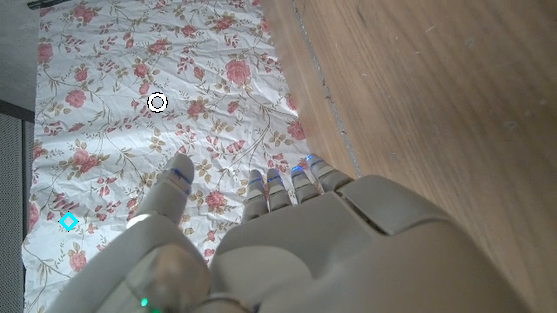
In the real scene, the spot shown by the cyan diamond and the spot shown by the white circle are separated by 15 inches, point to point.
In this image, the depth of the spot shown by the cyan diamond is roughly 21 inches.
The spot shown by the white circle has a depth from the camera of 25 inches.
